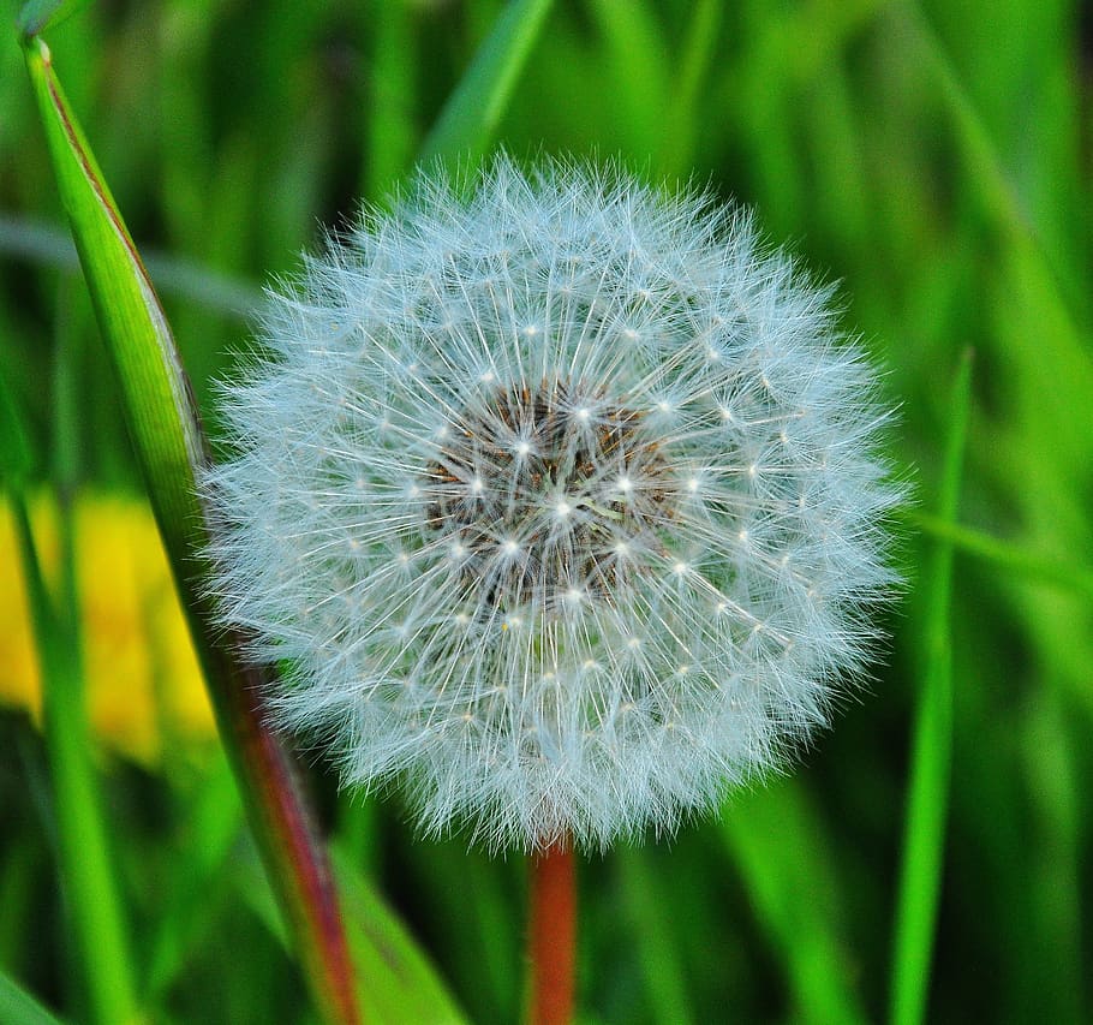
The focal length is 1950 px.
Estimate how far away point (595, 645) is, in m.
0.12
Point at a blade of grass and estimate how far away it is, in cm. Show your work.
Position in the image: (77, 799)
Edge pixels: (16, 493), (117, 1019)
Span in the image = sqrt((117 - 16)^2 + (1019 - 493)^2) = 536 px
True span: about 3.6 cm
Distance = focal length * true span / span in the image = 1950 * 3.6 / 536 = 13.1 cm
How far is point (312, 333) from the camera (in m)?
0.13
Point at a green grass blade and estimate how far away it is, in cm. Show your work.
Position in the image: (369, 947)
Edge pixels: (239, 858), (463, 1024)
Span in the image = sqrt((463 - 239)^2 + (1024 - 858)^2) = 279 px
True span: about 1.9 cm
Distance = focal length * true span / span in the image = 1950 * 1.9 / 279 = 13.3 cm
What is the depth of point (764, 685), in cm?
12.2
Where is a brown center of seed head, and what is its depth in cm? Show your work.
Position in the image: (547, 496)
Edge pixels: (426, 537), (662, 456)
Span in the image = sqrt((662 - 426)^2 + (537 - 456)^2) = 250 px
True span: about 1.5 cm
Distance = focal length * true span / span in the image = 1950 * 1.5 / 250 = 11.7 cm
